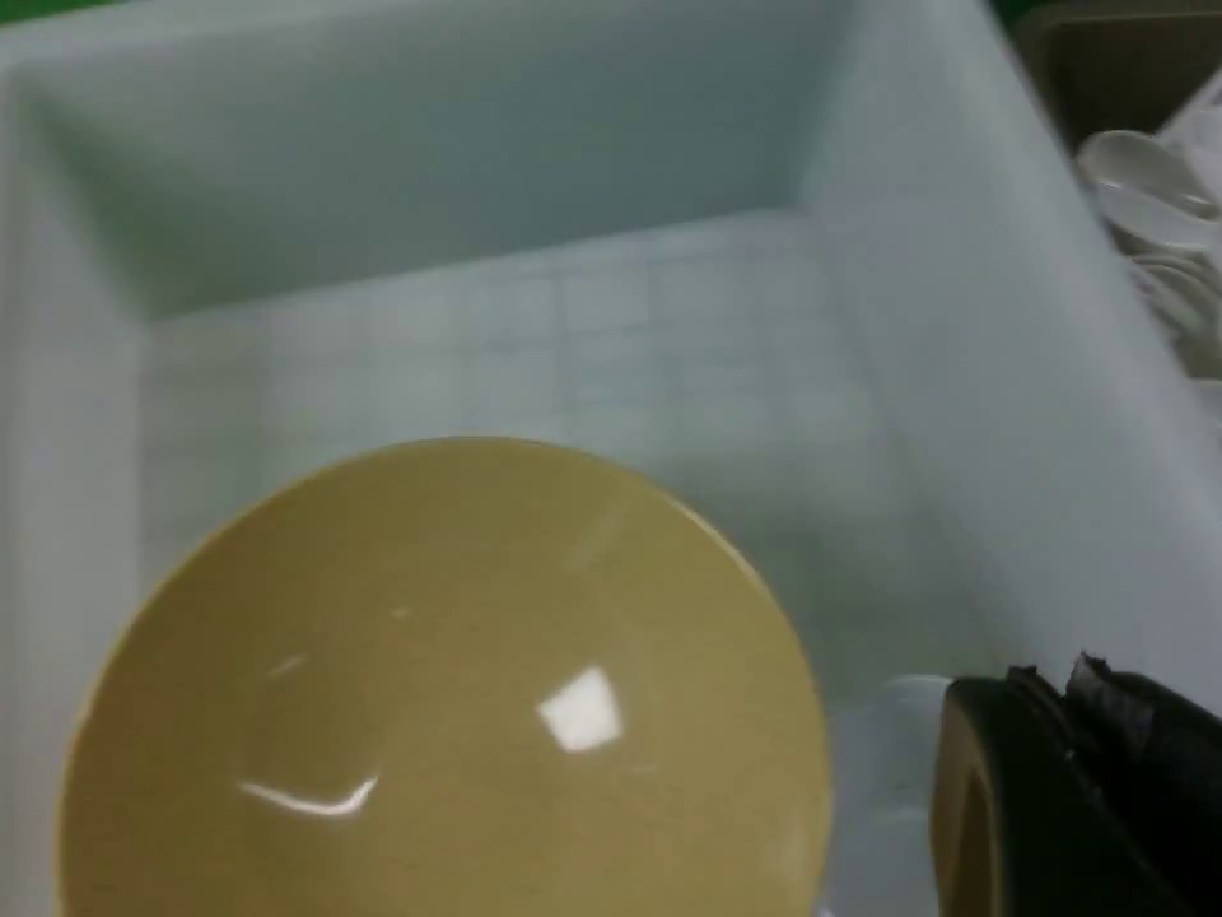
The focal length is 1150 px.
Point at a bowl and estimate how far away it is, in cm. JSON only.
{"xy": [448, 688], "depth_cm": 41.9}
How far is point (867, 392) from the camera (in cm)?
55.1
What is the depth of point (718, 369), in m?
0.56
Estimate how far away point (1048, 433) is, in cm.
42.0
